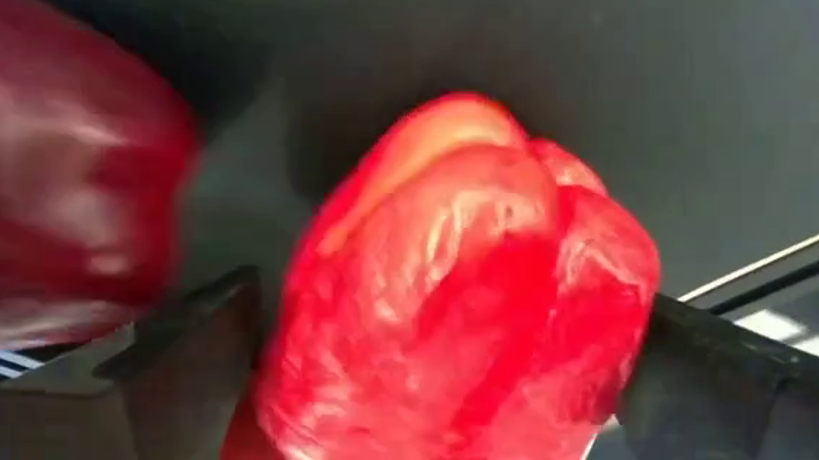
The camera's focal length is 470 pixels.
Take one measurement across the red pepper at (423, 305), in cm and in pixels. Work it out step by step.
Physical size ≈ 6.1 cm
Opposite edges: (295, 257), (624, 380)
Size in the image = √((624 − 295)² + (380 − 257)²) = 351 px
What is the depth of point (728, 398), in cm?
6.4
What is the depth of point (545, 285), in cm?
7.4
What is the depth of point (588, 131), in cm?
10.9
